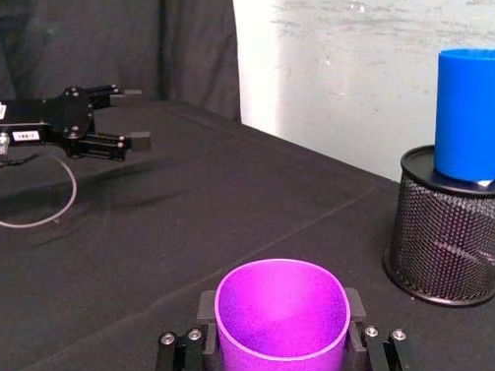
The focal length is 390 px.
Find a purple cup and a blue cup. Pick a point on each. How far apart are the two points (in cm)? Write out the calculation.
Purple cup: at (280, 321), depth ≈ 17.5 cm
Blue cup: at (486, 111), depth ≈ 23.8 cm
Gap across the image ≈ 17.0 cm
Depth gap = 23.8 − 17.5 = 6.3 cm
Total distance = √(gap across the image² + depth gap²) = √(17.0² + 6.3²) = 18.1 cm
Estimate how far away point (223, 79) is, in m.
0.930
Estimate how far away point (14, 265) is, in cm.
34.9
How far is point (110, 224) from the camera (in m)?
0.408
